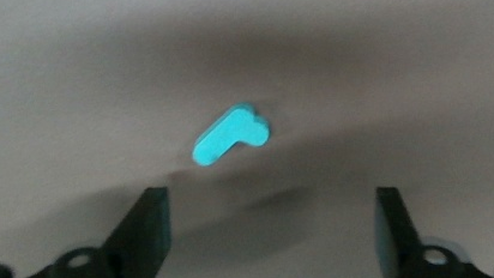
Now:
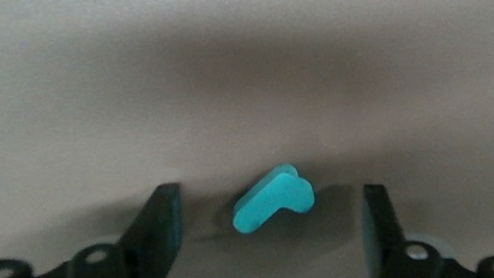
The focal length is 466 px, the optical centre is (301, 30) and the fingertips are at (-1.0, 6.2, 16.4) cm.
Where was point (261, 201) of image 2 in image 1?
[219, 135]
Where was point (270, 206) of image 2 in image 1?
[227, 140]
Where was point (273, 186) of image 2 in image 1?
[230, 122]
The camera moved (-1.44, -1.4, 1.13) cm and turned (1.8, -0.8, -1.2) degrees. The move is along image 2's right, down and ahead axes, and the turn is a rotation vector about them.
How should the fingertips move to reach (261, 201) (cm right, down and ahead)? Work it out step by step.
Same point in image 1: (219, 135)
Lens distortion: small
Without the rotation = (219, 135) rotated by (-1.8, 0.8, 1.2) degrees = (223, 149)
Shift in y = 149 - 201 = -52 px
Pixels from centre = 149 - 30 = 119 px
Depth = (focal length * move down - pixels from centre * move ahead) / shift = (466 * (-1.4) - 119 * 1.13) / (-52) = (-652.4 - 134.47) / (-52) = -786.87 / (-52) = 15.1 cm
Right of the camera = (x - centre x) * depth / focal length = (261 - 301) * 15.1 / 466 = -1.3 cm
Down from the camera = (y - centre y) * depth / focal length = (201 - 30) * 15.1 / 466 = 5.5 cm
From the fingertips = (right, down, depth) - fingertips = (-1.3, 5.5, 15.1) - (-1.0, 6.2, 16.4) = (-0.3, -0.7, -1.3) cm
Between the fingers? yes
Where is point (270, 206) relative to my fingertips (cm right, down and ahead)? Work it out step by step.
Same point in image 1: (227, 140)
Lens distortion: small
Without the rotation = (227, 140) rotated by (-1.8, 0.8, 1.2) degrees = (231, 154)
Shift in y = 154 - 206 = -52 px
Pixels from centre = 154 - 30 = 124 px
Depth = (focal length * move down - pixels from centre * move ahead) / shift = (466 * (-1.4) - 124 * 1.13) / (-52) = (-652.4 - 140.12) / (-52) = -792.52 / (-52) = 15.2 cm
Right of the camera = (x - centre x) * depth / focal length = (270 - 301) * 15.2 / 466 = -1.0 cm
Down from the camera = (y - centre y) * depth / focal length = (206 - 30) * 15.2 / 466 = 5.7 cm
From the fingertips = (right, down, depth) - fingertips = (-1.0, 5.7, 15.2) - (-1.0, 6.2, 16.4) = (0.0, -0.5, -1.2) cm
Between the fingers? yes
